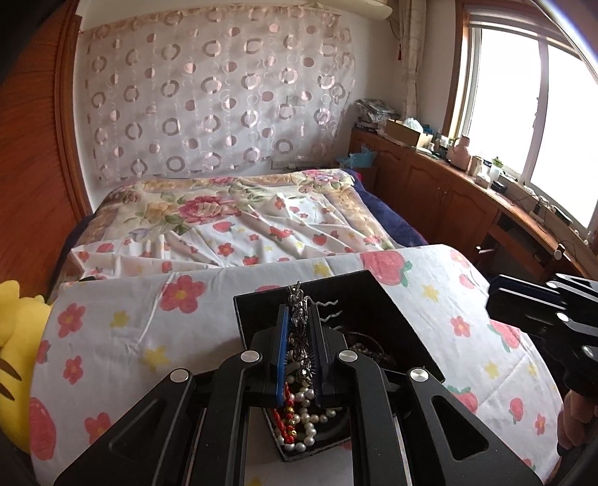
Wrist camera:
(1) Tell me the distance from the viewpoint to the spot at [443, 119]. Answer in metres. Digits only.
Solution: 1.352
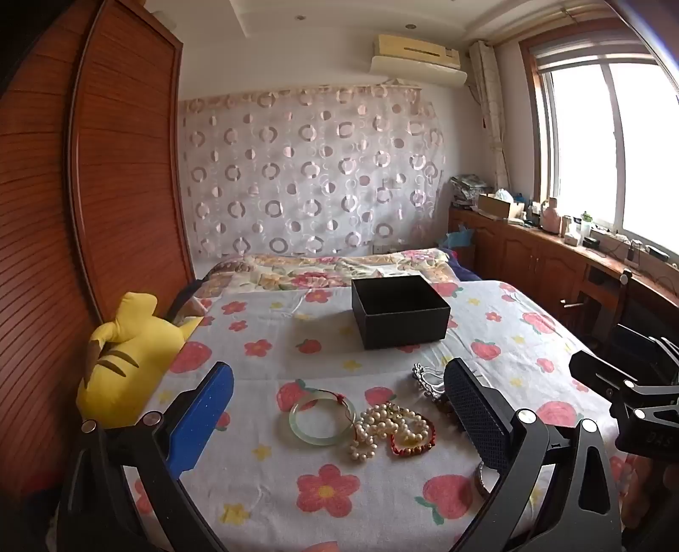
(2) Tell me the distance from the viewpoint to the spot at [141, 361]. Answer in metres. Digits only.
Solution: 0.475
